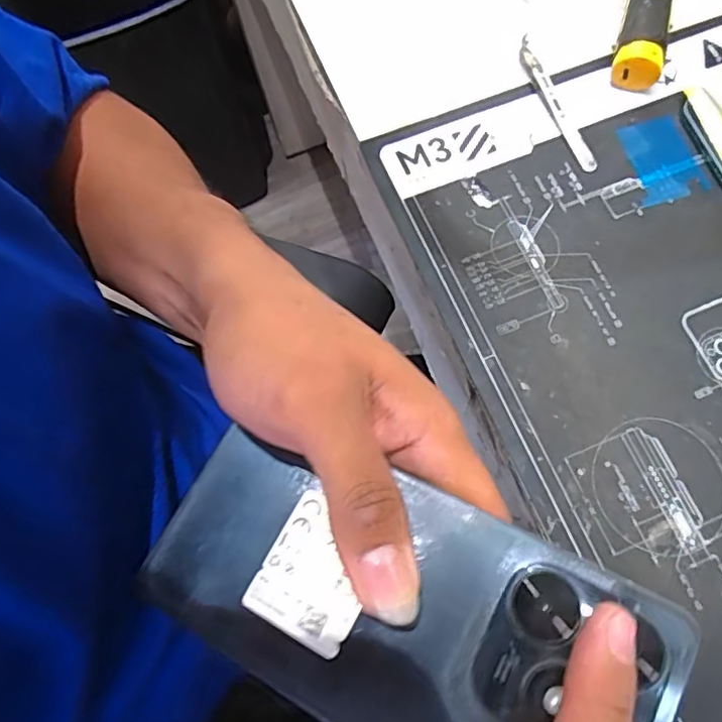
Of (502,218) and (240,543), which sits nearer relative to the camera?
(240,543)

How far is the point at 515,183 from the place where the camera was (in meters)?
0.371

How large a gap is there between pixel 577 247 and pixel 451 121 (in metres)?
0.120

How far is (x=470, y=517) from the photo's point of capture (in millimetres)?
181

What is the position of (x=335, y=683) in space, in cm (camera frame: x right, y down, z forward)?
(-0.7, 9.5, 16.9)

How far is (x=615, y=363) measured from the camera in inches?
12.83

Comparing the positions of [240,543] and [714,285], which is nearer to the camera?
[240,543]

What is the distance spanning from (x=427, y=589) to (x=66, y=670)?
0.180 m

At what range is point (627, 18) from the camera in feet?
1.314

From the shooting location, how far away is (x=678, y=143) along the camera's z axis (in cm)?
37.2

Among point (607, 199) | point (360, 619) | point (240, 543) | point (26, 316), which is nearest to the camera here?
point (360, 619)

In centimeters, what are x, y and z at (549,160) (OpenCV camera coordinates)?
(12.3, -12.9, 37.5)

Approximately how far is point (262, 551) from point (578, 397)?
0.205 meters

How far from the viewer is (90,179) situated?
1.005 feet

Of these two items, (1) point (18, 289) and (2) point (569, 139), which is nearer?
(1) point (18, 289)

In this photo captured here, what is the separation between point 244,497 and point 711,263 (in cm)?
30.4

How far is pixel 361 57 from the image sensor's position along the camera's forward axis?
549mm

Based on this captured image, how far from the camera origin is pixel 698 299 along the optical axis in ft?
1.084

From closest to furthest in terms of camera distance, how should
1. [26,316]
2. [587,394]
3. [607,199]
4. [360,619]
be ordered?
[360,619], [26,316], [587,394], [607,199]

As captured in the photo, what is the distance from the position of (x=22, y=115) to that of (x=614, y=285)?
0.315m

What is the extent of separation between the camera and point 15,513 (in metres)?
0.221

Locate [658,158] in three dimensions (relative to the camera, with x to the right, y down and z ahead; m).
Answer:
(0.193, -0.130, 0.369)

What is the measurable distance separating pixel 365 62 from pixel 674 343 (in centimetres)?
38.6
